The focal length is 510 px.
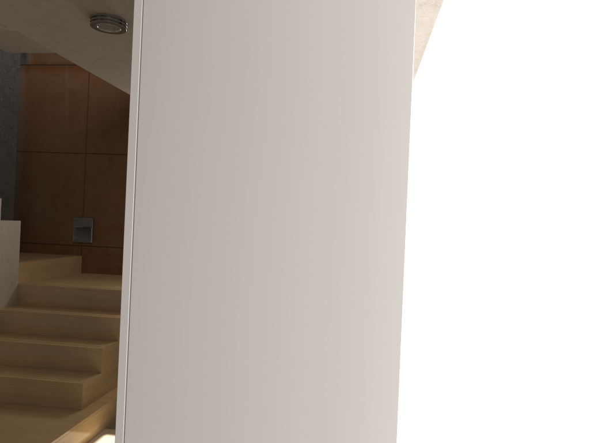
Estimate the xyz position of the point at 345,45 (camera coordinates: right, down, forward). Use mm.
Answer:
(104, -362, 1052)

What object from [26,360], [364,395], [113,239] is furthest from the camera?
[113,239]

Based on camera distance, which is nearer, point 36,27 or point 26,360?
point 36,27

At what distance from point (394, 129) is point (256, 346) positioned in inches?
20.9

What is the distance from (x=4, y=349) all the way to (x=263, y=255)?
3617 millimetres

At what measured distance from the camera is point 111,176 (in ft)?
17.5

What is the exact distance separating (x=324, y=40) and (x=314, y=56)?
0.12 feet

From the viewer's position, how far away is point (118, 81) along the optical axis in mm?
3733

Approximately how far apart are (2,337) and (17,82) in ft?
9.46

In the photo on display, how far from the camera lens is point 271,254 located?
107 centimetres

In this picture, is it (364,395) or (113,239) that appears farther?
(113,239)

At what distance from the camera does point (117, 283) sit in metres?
4.68

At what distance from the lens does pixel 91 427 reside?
3455 mm

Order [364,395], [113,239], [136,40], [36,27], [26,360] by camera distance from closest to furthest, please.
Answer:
[364,395] → [136,40] → [36,27] → [26,360] → [113,239]

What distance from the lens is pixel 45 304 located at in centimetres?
435

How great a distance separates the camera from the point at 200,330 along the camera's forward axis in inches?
42.8

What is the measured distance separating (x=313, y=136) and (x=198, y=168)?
10.0 inches

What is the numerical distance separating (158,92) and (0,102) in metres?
5.02

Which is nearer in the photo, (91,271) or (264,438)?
(264,438)

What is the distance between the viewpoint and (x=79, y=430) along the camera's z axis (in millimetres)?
3303

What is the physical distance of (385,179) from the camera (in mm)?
1040

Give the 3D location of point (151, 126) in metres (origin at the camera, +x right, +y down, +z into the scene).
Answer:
(-0.31, -0.21, 1.10)

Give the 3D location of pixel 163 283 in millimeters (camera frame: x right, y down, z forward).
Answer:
(-282, 133, 1098)
